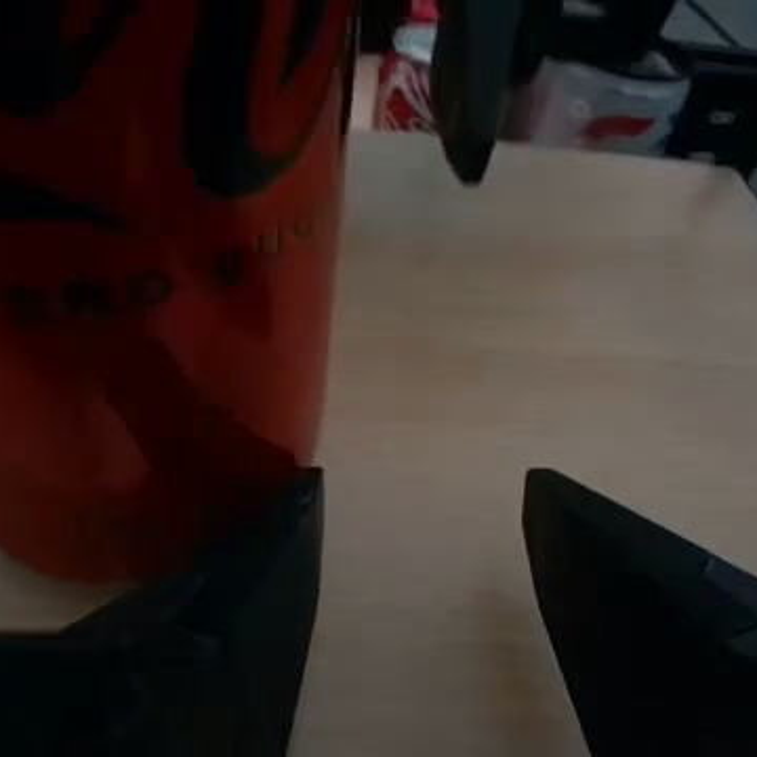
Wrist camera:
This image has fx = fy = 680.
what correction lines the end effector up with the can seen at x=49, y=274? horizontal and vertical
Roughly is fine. Left 4 centimeters, up 4 centimeters
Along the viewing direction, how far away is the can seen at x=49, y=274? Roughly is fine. 7 centimeters
